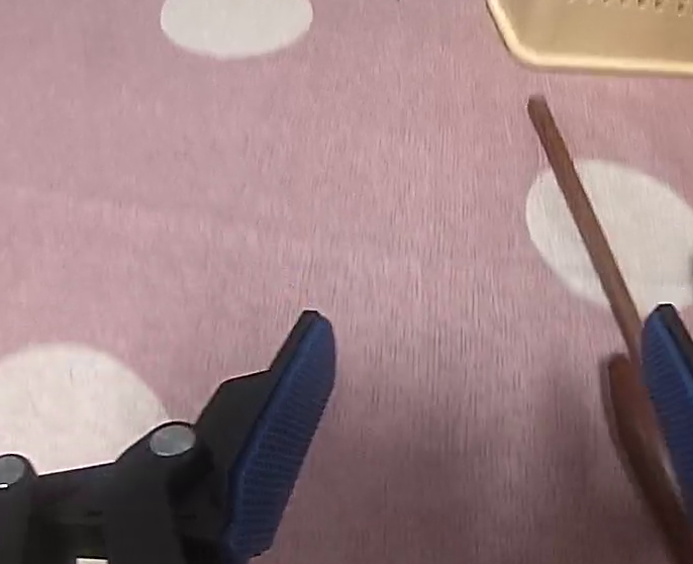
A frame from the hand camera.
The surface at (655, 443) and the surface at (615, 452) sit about 12 mm from each other.
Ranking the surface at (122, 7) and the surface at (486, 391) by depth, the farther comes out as the surface at (122, 7).
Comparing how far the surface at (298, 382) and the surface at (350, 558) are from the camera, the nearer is the surface at (298, 382).
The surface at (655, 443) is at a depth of 154 mm.
